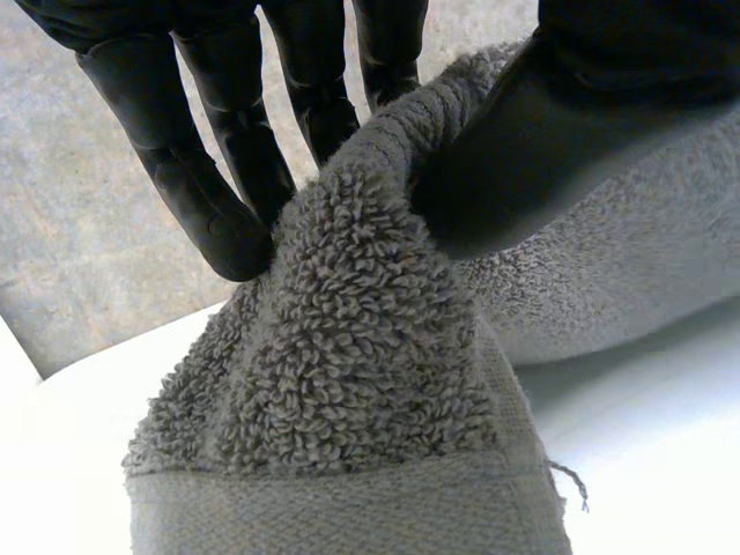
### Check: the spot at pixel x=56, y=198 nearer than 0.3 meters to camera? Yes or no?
no

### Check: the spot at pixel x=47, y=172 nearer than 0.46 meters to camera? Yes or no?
no

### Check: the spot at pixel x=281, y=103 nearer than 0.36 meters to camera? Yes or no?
no

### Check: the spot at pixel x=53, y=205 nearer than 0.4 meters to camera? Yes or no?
no

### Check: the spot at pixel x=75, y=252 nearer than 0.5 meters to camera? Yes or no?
no

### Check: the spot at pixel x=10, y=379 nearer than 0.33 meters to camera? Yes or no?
no

